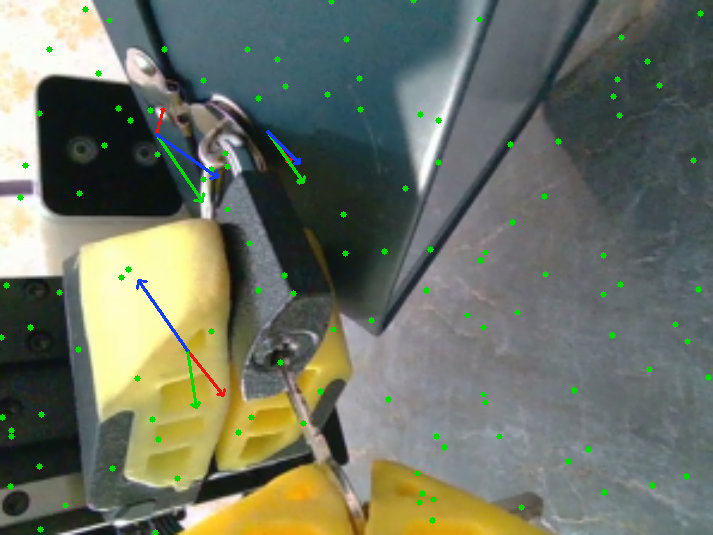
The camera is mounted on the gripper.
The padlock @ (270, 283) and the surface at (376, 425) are 34 cm apart.
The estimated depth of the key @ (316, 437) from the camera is 9 cm.
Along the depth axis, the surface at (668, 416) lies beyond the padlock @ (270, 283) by 7 cm.
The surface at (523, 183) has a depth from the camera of 24 cm.
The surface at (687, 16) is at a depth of 16 cm.
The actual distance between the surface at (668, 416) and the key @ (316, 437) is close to 11 cm.
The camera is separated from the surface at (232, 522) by 7 cm.
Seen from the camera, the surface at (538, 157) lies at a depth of 23 cm.
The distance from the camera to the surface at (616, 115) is 19 cm.
